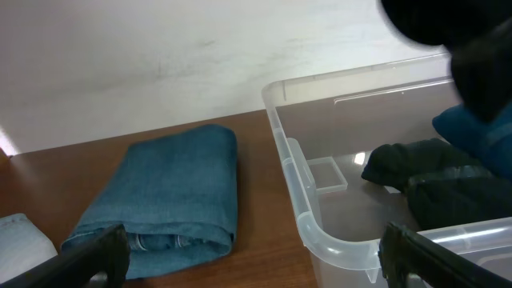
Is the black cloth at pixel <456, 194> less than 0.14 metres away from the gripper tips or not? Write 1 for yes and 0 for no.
0
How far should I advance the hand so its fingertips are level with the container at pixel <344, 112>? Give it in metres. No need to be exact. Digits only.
0.29
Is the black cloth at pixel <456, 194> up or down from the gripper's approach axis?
down
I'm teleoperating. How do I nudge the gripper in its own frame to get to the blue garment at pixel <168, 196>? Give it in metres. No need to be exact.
left by 0.11; down by 0.12; forward by 0.19
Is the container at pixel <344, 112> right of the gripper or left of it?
right
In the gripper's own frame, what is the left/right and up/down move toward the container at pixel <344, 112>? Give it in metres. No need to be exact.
right by 0.13; down by 0.05
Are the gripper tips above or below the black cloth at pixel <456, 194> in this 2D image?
below
